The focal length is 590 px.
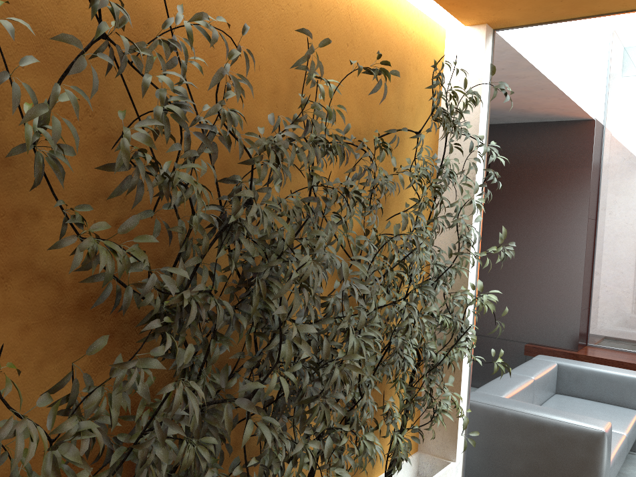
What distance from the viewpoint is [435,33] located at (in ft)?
11.4

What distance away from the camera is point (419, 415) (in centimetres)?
366

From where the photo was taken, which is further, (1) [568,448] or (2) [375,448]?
(1) [568,448]

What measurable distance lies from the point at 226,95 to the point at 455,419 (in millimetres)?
2644

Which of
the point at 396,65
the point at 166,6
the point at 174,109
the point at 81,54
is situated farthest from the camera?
the point at 396,65

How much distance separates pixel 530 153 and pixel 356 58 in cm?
420

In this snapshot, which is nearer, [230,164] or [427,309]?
[230,164]

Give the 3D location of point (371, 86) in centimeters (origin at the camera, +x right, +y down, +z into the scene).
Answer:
(27, -75, 294)

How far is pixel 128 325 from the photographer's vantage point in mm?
1847

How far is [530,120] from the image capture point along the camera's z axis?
6.34 meters

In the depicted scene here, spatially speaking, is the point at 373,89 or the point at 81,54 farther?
the point at 373,89

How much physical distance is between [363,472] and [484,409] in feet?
3.83

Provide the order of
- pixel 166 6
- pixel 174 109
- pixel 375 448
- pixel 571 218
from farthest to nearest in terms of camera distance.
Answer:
pixel 571 218 → pixel 375 448 → pixel 166 6 → pixel 174 109

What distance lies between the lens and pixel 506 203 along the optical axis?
21.6 ft

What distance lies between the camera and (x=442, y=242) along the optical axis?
360 cm

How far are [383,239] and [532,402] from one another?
266 centimetres

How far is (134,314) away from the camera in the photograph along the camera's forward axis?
1.86 meters

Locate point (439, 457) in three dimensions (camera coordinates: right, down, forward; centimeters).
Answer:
(74, 133, 360)

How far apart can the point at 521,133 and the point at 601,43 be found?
45.8 inches

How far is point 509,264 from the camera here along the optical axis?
6.55 m

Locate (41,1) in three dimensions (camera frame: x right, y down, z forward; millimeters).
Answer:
(-724, -622, 1558)

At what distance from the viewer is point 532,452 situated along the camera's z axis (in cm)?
371

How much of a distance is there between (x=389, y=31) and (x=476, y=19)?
2.22ft
